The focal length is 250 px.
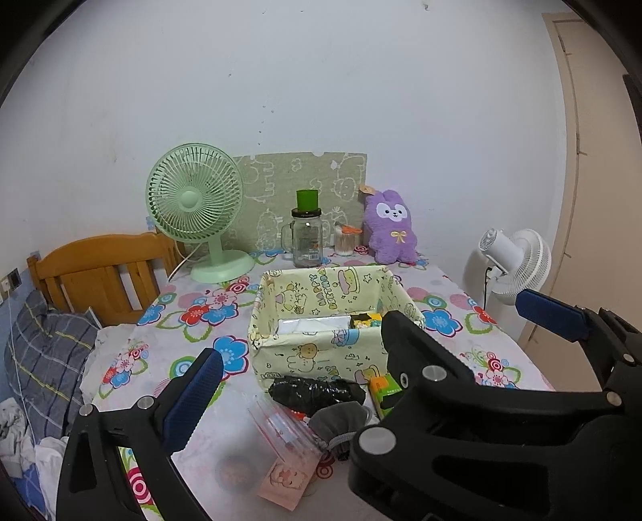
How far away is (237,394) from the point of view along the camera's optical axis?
279mm

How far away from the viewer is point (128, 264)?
630 millimetres

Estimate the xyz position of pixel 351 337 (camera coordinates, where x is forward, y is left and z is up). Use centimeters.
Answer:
(24.6, -2.8, -5.8)

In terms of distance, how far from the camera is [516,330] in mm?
1139

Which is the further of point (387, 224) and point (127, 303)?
point (127, 303)

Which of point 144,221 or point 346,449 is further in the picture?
point 144,221

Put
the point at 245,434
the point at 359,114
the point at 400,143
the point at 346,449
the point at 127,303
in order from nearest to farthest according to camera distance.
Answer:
the point at 346,449 < the point at 245,434 < the point at 359,114 < the point at 400,143 < the point at 127,303

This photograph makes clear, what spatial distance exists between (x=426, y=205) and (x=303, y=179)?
0.40 meters

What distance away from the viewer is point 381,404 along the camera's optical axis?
9.64 inches

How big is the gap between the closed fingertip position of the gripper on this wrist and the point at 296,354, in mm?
130

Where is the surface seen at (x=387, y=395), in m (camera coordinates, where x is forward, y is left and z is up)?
(0.256, -0.073, -0.132)

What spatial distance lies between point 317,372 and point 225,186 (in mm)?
379

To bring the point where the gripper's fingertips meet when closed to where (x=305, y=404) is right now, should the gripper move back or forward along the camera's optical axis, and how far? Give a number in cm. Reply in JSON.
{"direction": "forward", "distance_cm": 11.1}

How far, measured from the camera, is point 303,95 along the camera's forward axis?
528mm

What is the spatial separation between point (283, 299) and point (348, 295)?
103mm

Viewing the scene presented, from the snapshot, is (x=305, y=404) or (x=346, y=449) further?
(x=305, y=404)

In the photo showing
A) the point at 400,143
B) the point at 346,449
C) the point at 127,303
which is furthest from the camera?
the point at 127,303

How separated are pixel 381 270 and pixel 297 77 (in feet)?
1.88

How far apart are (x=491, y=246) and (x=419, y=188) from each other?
299 millimetres

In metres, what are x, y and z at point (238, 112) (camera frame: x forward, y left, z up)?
(0.525, 0.230, 0.453)

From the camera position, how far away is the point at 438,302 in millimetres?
461

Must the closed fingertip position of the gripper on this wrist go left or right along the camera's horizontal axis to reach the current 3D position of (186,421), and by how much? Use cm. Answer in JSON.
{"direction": "left", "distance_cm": 5.0}

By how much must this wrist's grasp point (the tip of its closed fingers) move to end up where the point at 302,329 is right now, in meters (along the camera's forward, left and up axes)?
(0.223, 0.031, -0.037)

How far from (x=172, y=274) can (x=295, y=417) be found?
48.4cm

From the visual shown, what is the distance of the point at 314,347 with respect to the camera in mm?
249

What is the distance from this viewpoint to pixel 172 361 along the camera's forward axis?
0.32m

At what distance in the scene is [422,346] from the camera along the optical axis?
0.07 m
